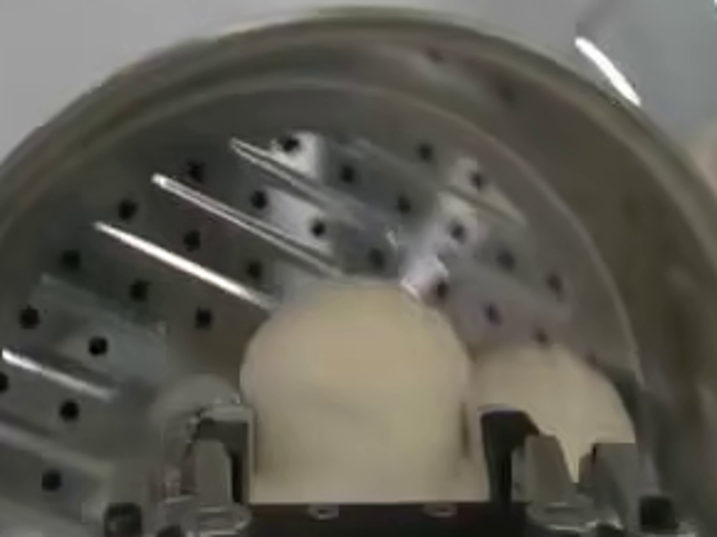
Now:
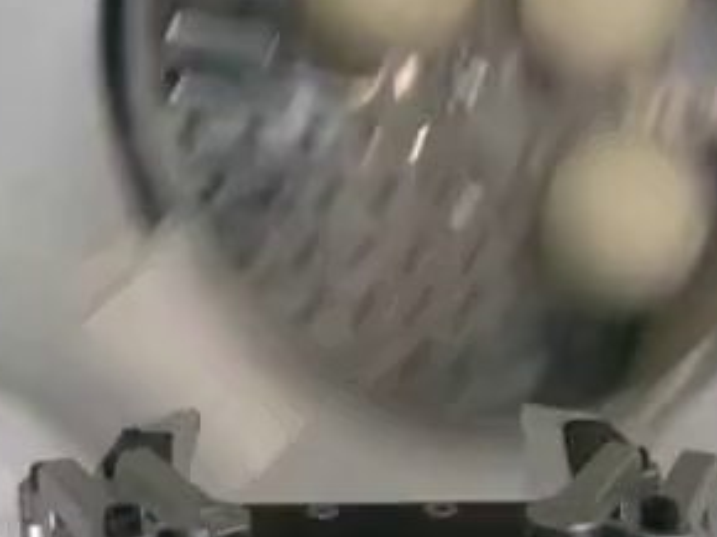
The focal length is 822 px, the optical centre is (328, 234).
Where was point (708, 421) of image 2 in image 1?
out of view
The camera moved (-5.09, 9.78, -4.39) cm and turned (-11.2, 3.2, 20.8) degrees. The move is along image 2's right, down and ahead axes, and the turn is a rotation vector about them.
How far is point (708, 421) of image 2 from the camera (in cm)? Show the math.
In image 1: out of view, so can't triangulate
Estimated depth ≈ 54.7 cm
